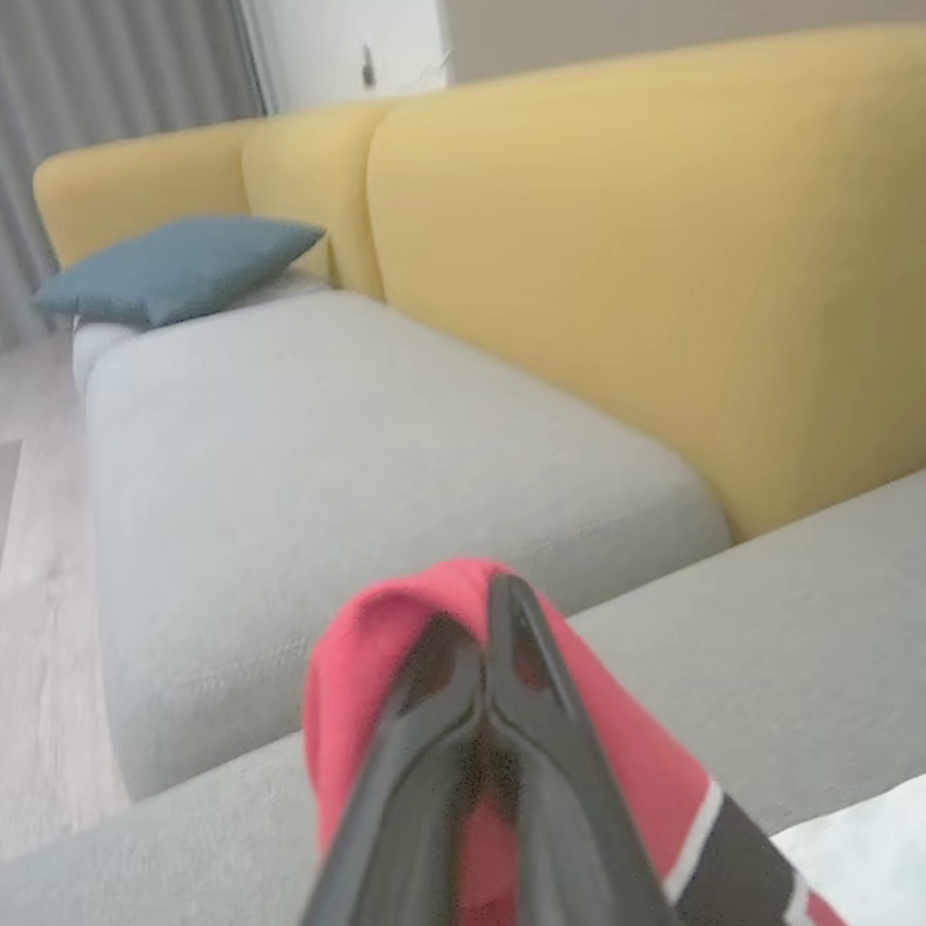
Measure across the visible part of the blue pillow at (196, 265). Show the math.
Physical size ≈ 52.5 cm
Edge pixels: (73, 313), (303, 224)
Size in pixels = √((303 - 73)² + (313 - 224)²) = 247 px
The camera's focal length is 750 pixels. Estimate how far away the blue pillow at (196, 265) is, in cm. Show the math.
Depth = focal length × physical size / size in pixels = 750 × 52.5 / 247 = 159.4 cm
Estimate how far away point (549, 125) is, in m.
0.872
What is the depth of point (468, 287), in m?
1.156
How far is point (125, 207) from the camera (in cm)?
240.0
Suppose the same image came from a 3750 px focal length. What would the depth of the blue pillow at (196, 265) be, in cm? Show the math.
Depth = focal length × physical size / size in pixels = 3750 × 52.5 / 247 = 797.1 cm
